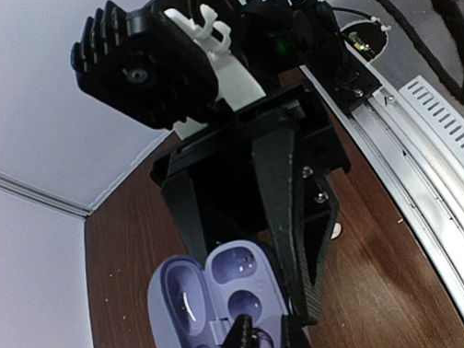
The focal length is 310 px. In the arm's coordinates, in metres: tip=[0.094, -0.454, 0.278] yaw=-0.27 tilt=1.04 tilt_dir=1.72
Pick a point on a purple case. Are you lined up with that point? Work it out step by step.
Purple case: pixel (195, 303)
Going straight down, the gripper lands at: (408, 311)
Offset right in the image ≈ -0.026 m
Offset up in the image ≈ 0.007 m
Image right, in the arm's axes = (cos(yaw), sin(yaw)) = (cos(-0.27), sin(-0.27)) = (0.964, -0.267)
Image up, in the arm's axes = (-sin(yaw), cos(yaw)) = (0.267, 0.964)
Move = offset right * image right + offset up * image up = -0.026 * (0.964, -0.267) + 0.007 * (0.267, 0.964) = (-0.023, 0.014) m
New position = tip + move = (0.094, -0.454) + (-0.023, 0.014) = (0.071, -0.440) m
Distance to move = sqrt((-0.023)^2 + 0.014^2) = 0.027 m
Lined up (within 0.02 m)? 0.027 >= 0.02, so no
